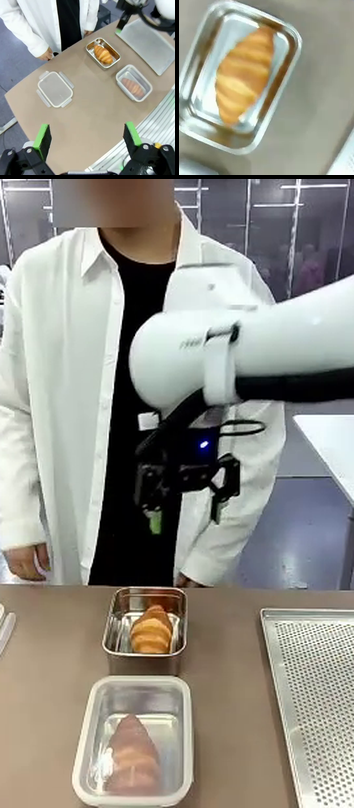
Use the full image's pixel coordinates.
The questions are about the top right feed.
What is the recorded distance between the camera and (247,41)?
0.327 m

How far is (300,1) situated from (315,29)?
0.155ft

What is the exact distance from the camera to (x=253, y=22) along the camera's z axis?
341mm

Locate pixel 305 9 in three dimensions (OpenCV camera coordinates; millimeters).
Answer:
(55, -113, 344)

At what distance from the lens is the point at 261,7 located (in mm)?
346

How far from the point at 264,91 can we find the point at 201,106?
100mm

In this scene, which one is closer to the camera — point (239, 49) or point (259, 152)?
point (239, 49)

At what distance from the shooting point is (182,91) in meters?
0.325

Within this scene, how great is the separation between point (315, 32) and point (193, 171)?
0.877 ft

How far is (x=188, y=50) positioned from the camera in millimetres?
361

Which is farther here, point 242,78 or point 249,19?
point 249,19

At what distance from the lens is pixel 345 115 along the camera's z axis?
36.9cm

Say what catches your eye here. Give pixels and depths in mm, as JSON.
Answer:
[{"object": "metal tin", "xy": [236, 77], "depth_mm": 314}]

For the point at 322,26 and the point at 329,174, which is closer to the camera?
the point at 322,26

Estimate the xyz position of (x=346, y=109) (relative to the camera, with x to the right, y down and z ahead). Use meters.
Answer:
(0.122, 0.033, 0.367)

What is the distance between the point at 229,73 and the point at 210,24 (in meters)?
0.070

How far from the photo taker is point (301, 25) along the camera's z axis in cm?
34.9

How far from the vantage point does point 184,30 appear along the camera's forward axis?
1.166 feet
